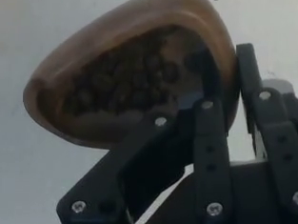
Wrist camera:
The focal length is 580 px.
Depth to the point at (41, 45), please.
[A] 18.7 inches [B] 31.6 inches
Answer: A
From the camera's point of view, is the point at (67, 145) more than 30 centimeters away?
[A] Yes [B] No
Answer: A
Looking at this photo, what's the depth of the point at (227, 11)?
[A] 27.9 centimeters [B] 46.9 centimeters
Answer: B
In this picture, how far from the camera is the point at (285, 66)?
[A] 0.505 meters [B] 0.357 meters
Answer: A
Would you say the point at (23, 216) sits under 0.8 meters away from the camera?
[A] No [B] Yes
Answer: B
